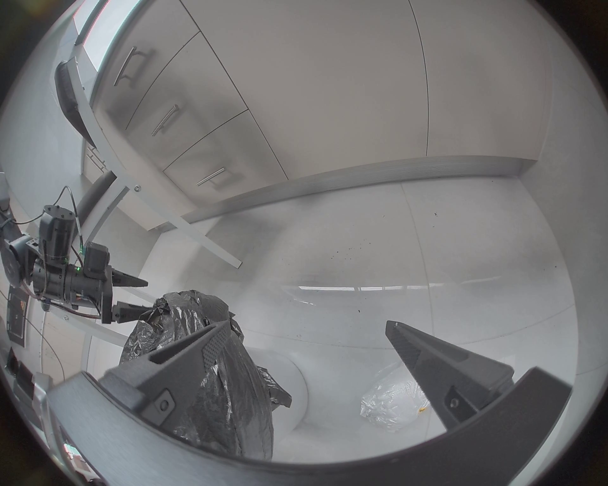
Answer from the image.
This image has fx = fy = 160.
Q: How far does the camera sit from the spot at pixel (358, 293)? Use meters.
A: 0.330 m
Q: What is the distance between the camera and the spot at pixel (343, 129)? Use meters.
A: 0.332 m
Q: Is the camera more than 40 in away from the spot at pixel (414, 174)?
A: No
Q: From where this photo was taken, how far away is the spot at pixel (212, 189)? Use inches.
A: 21.0 in
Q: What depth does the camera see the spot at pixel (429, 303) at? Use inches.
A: 10.3 in
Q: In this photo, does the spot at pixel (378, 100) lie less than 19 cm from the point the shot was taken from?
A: No
